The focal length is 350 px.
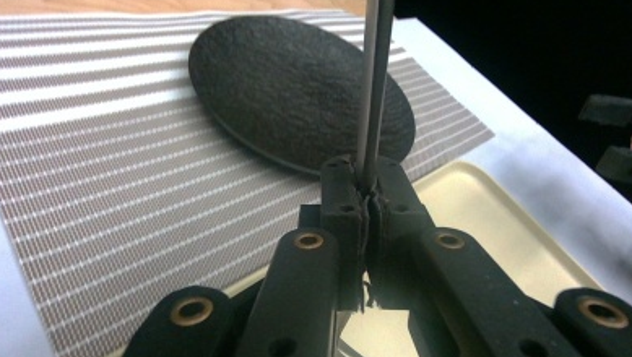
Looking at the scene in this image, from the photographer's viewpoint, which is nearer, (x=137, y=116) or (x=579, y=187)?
(x=137, y=116)

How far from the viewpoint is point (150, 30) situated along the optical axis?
1.063 ft

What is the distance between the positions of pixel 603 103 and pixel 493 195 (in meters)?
0.131

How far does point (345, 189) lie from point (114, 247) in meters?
0.163

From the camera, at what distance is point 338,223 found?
8.0 cm

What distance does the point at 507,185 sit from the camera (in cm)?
37.0

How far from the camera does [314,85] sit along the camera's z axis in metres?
0.342

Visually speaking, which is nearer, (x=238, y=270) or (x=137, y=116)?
(x=238, y=270)

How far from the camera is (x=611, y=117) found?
323 mm

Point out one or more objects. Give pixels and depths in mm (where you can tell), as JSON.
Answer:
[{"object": "black plate", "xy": [281, 83], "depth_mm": 324}, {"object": "handle", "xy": [372, 77]}]

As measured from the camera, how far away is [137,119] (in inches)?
10.02

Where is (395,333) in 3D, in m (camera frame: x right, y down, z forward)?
(0.050, 0.098, 0.221)

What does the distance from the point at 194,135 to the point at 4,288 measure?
0.137 meters

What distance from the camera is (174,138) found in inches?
10.03

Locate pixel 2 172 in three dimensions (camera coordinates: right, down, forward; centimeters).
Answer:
(-17.5, -0.3, 20.1)

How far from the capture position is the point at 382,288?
8.4cm

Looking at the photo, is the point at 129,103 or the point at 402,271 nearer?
the point at 402,271
